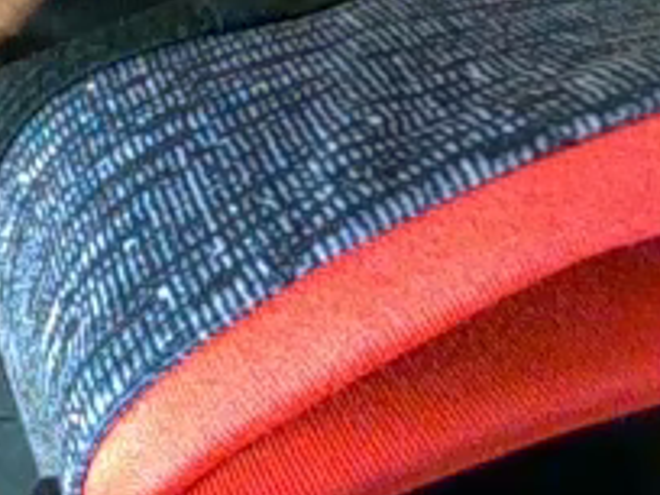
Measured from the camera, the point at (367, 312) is 85 mm away.
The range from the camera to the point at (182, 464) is 81 mm.
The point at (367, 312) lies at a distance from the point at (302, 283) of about 6 mm.
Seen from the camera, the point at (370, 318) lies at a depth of 85 mm.
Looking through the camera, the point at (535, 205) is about 91 mm away.
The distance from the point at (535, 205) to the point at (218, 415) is 31 mm.
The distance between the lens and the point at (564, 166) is 92 mm.
